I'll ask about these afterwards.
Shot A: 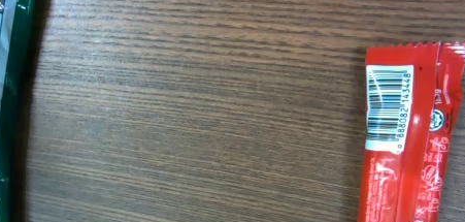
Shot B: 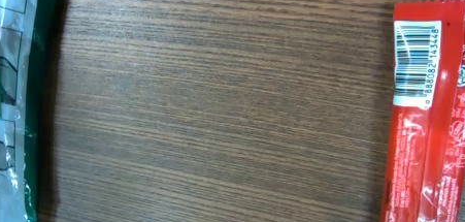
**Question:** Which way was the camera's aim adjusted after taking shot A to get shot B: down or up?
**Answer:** down

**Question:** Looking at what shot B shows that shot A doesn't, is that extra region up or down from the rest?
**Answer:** down

